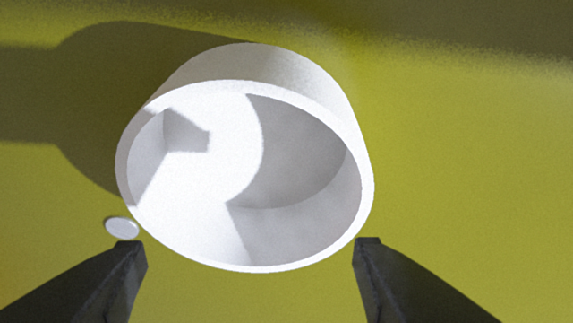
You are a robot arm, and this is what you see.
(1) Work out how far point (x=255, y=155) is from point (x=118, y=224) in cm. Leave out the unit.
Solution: 9.7
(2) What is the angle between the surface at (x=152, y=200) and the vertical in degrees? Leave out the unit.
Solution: 3
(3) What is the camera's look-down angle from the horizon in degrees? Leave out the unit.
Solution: 52
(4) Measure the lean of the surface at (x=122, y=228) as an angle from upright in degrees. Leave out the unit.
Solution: 90
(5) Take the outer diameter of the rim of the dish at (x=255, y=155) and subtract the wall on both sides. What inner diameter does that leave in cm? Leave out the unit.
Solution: 8.8
